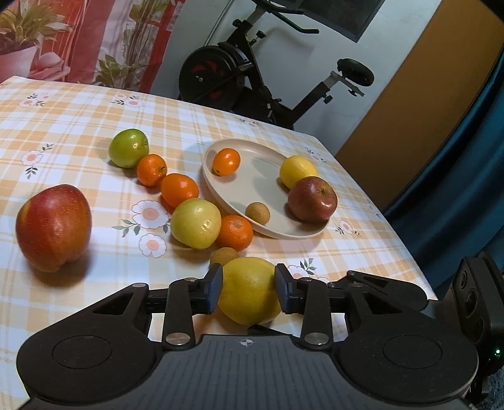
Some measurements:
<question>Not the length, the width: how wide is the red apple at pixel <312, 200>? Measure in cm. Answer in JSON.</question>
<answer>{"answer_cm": 6.2}</answer>
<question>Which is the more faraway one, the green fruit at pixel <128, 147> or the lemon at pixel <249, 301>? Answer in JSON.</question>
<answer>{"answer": "green fruit"}</answer>
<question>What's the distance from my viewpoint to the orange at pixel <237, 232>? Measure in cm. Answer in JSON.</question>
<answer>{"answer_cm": 22.1}</answer>
